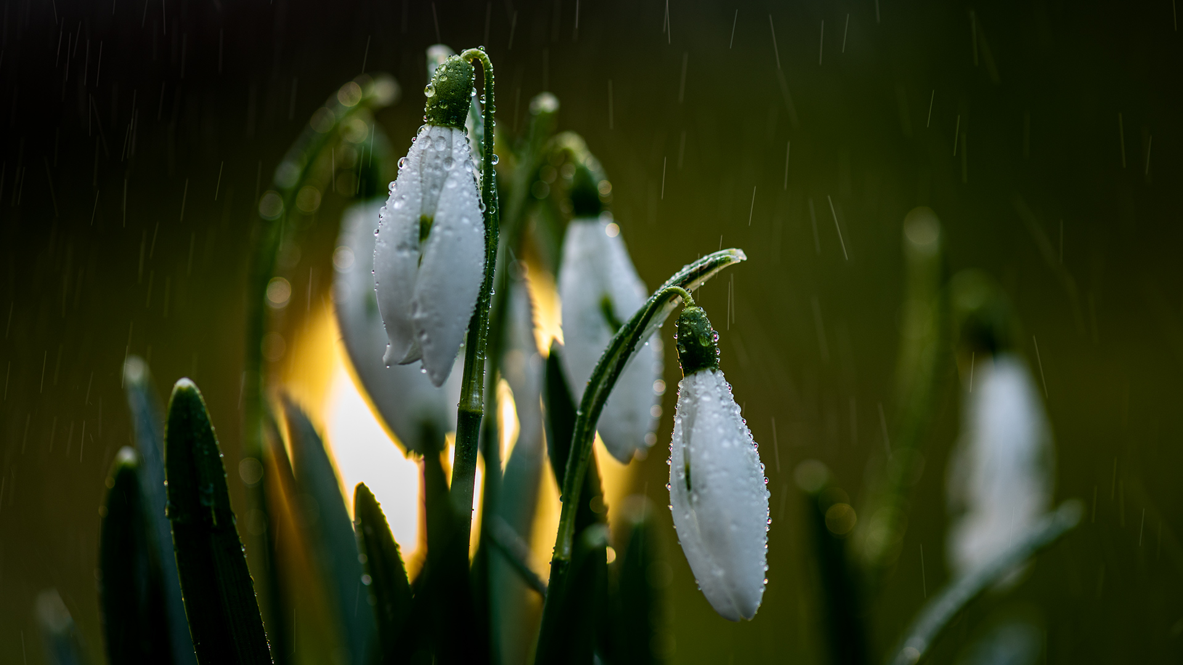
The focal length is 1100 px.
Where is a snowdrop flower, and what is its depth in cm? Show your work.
Position in the image: (433, 233)
Edge pixels: (429, 377), (450, 58)
Size in the image = √((450 − 429)² + (377 − 58)²) = 320 px
Physical size ≈ 2.6 cm
Distance from the camera = focal length × physical size ÷ size in the image = 1100 × 2.6 ÷ 320 = 8.9 cm
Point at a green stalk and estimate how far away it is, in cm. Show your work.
Position in the image: (256, 304)
Edge pixels: (280, 659), (331, 96)
Size in the image = √((331 − 280)² + (659 − 96)²) = 565 px
Physical size ≈ 6.5 cm
Distance from the camera = focal length × physical size ÷ size in the image = 1100 × 6.5 ÷ 565 = 12.7 cm
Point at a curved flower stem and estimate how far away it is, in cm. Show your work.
Position in the image: (475, 326)
Edge pixels: (465, 535), (487, 56)
Size in the image = √((487 − 465)² + (535 − 56)²) = 480 px
Physical size ≈ 4.1 cm
Distance from the camera = focal length × physical size ÷ size in the image = 1100 × 4.1 ÷ 480 = 9.4 cm
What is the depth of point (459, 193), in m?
0.09
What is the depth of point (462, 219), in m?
0.09
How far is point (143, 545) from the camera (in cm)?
10.8
